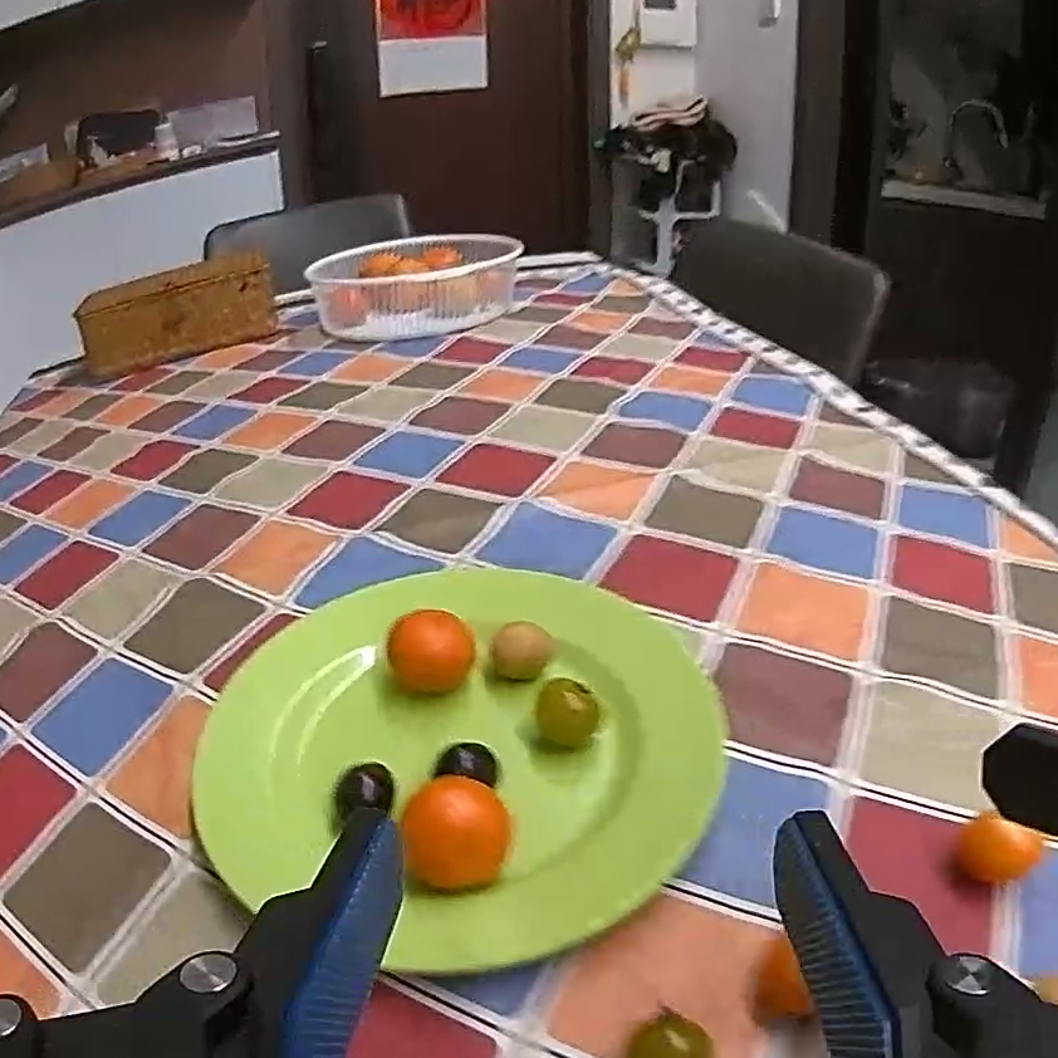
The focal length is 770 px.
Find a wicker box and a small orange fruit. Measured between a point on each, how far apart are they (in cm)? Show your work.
Wicker box: at (209, 304), depth ≈ 78.8 cm
Small orange fruit: at (454, 819), depth ≈ 24.8 cm
Offset across the image ≈ 60.8 cm
Depth offset = 78.8 − 24.8 = 54.0 cm
Total distance = √(offset across the image² + depth offset²) = √(60.8² + 54.0²) = 81.3 cm
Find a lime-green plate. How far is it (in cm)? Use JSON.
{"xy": [613, 814], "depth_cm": 28.7}
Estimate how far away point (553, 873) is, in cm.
26.2
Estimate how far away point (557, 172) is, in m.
2.18
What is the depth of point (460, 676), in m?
0.33
